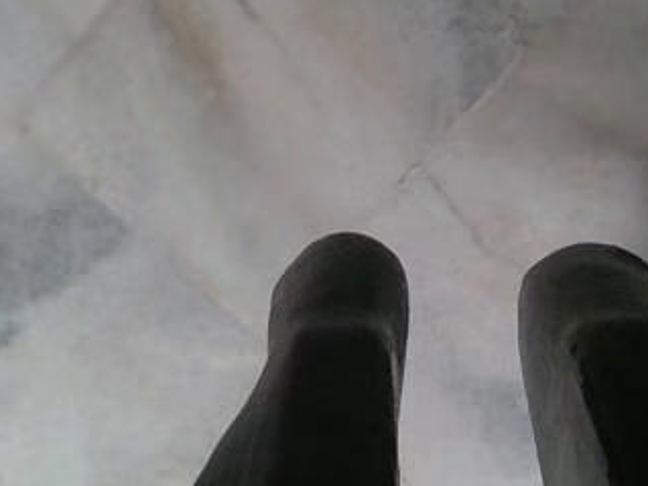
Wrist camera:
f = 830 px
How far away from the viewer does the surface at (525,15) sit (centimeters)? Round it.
~61cm
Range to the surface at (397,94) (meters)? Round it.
~0.63m
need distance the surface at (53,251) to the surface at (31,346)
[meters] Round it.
~0.08m
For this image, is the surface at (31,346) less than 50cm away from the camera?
no
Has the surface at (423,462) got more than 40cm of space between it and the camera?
yes
